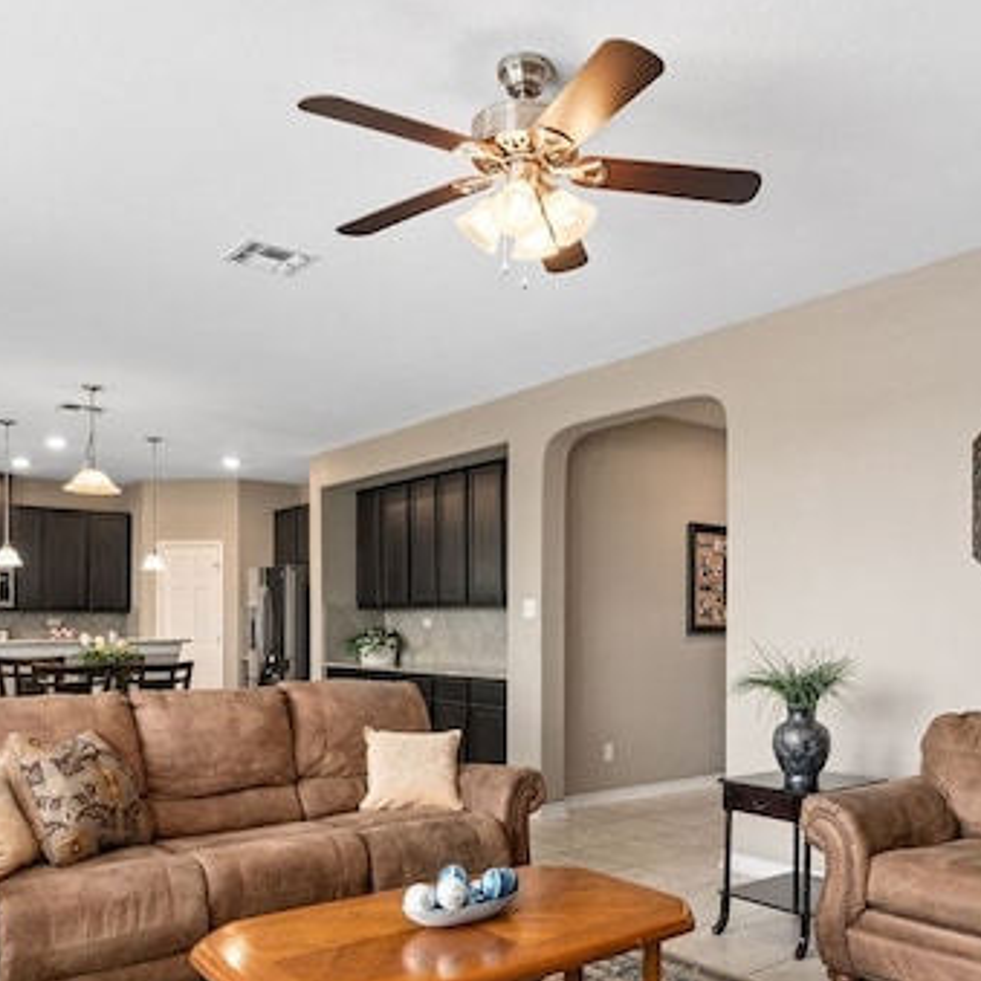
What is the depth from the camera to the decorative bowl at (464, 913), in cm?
255.5
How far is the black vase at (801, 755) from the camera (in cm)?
389.8
